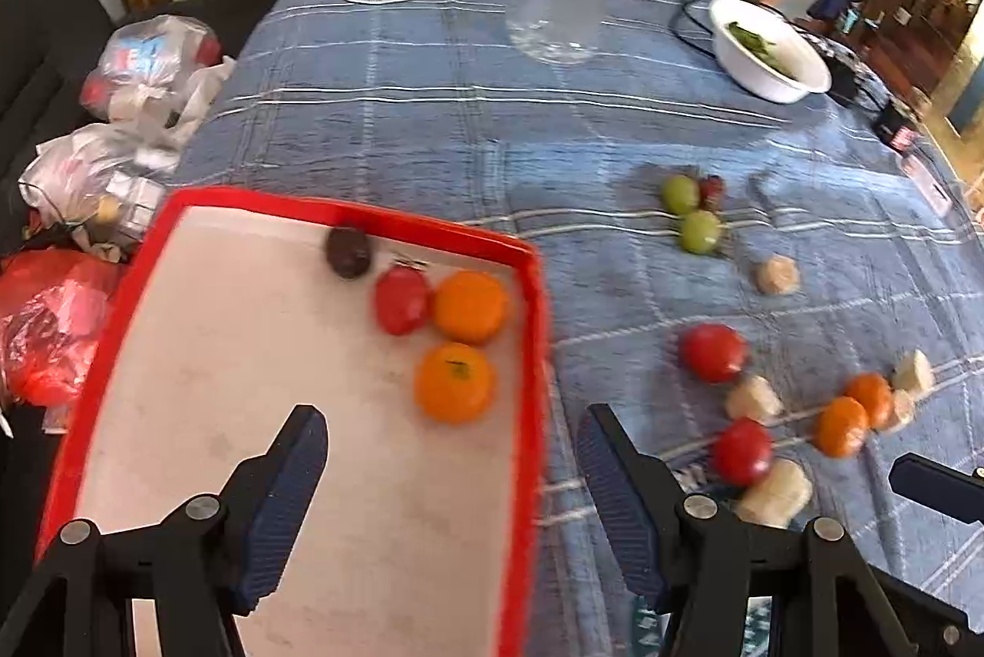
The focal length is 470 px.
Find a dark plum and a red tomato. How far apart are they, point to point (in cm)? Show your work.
Dark plum: at (347, 252), depth ≈ 22.6 cm
Red tomato: at (401, 300), depth ≈ 21.4 cm
Offset in the image plane ≈ 3.6 cm
Depth offset = 22.6 − 21.4 = 1.2 cm
Total distance = √(offset in the image plane² + depth offset²) = √(3.6² + 1.2²) = 3.8 cm
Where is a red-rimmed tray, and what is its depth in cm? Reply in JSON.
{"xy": [536, 323], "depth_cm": 21.8}
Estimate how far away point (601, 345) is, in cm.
23.7
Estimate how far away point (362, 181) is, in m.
0.274
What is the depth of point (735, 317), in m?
0.248
